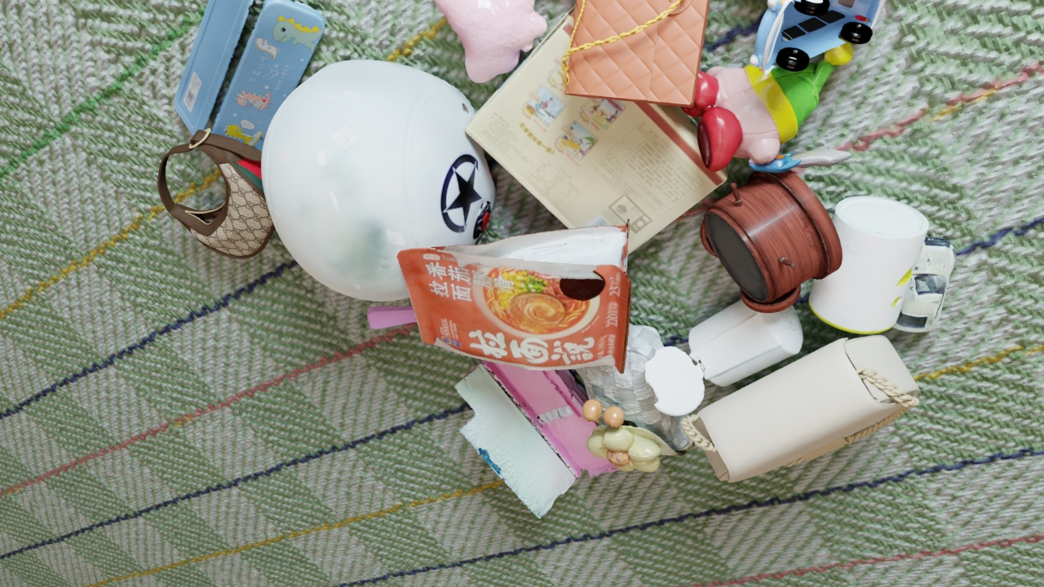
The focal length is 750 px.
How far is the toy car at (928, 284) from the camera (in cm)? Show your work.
Endpoints: (946, 239), (911, 332)
Real span ≈ 9.8 cm
Span in the image = √((946 - 911)² + (332 - 239)²) = 99 px
Depth = focal length · real span / span in the image = 750 · 9.8 / 99 = 74.2 cm
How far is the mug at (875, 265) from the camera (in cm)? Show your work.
Endpoints: (887, 198), (848, 332)
Real span ≈ 13.2 cm
Span in the image = √((887 - 848)² + (332 - 198)²) = 140 px
Depth = focal length · real span / span in the image = 750 · 13.2 / 140 = 70.7 cm
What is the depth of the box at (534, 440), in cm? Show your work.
Endpoints: (482, 363), (564, 494)
Real span ≈ 19.7 cm
Span in the image = √((564 - 482)² + (494 - 363)²) = 155 px
Depth = focal length · real span / span in the image = 750 · 19.7 / 155 = 95.3 cm
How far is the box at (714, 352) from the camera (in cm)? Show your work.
Endpoints: (653, 390), (795, 311)
Real span ≈ 16.9 cm
Span in the image = √((795 - 653)² + (390 - 311)²) = 162 px
Depth = focal length · real span / span in the image = 750 · 16.9 / 162 = 78.2 cm
